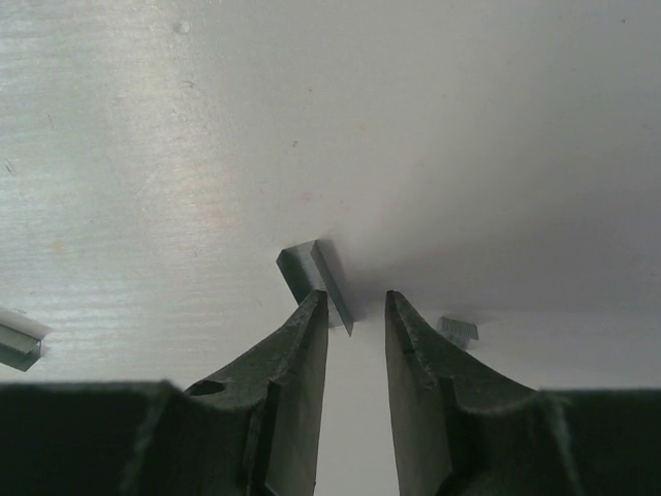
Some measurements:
Input: Along the viewing direction, how far away is the surface at (293, 76) in cm? Reply in plain English.
Output: The distance between the lens and the surface at (293, 76) is 12.1 centimeters.
Input: How much distance lies between the surface at (293, 76) and the surface at (418, 336), point to point in cm? Reply in plain English.
Output: The surface at (418, 336) lies at a distance from the surface at (293, 76) of about 7.6 centimeters.
Input: Quick one: the surface at (418, 336) or the surface at (510, 224), which is farther out from the camera? Reply in plain English.
Output: Looking at the surface at (510, 224) and the surface at (418, 336), the one further back is the surface at (510, 224).
Input: Say the depth of the surface at (555, 178). Use cm. Reply in plain English.
Output: In this image, the depth of the surface at (555, 178) is roughly 12.1 centimeters.
Input: What's the distance to the surface at (195, 222) from the camera position in cm? Reply in plain English.
Output: The distance between the lens and the surface at (195, 222) is 15.0 centimeters.
